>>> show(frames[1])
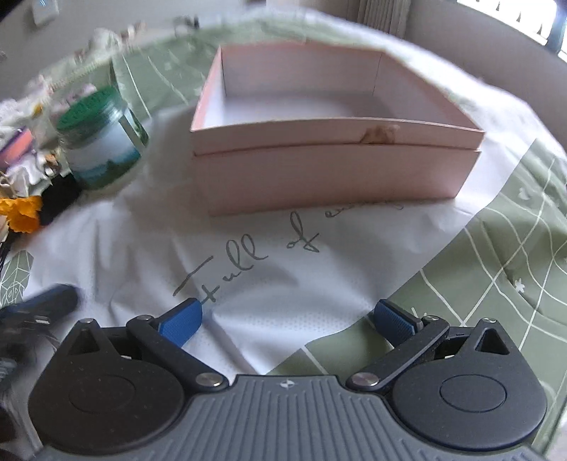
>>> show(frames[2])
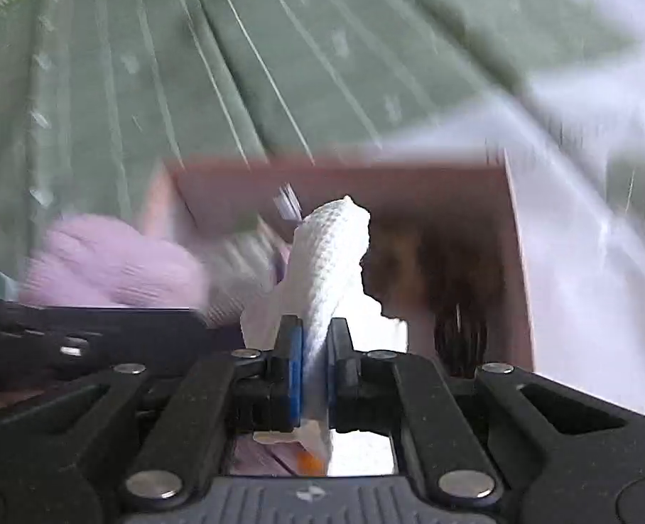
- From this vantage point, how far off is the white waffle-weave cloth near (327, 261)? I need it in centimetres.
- It's about 13.0 centimetres away.
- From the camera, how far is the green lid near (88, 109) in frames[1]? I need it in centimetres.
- It's roughly 14.7 centimetres from the lens.
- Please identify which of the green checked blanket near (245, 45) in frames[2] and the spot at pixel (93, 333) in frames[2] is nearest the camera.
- The spot at pixel (93, 333) in frames[2], I think.
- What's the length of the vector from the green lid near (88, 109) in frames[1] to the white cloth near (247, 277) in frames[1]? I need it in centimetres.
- Close to 18.6 centimetres.
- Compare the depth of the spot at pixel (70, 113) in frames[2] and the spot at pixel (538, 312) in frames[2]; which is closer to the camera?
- Going with the spot at pixel (538, 312) in frames[2].
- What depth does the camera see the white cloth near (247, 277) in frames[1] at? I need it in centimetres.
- Roughly 14.4 centimetres from the viewpoint.
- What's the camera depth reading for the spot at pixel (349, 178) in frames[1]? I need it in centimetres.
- The camera is 15.7 centimetres from the spot at pixel (349, 178) in frames[1].
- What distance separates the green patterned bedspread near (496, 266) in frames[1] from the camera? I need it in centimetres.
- It's roughly 14.2 centimetres from the lens.
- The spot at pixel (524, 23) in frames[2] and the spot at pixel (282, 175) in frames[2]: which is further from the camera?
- The spot at pixel (524, 23) in frames[2], I'd say.
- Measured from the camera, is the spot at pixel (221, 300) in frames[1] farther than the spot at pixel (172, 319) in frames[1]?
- yep
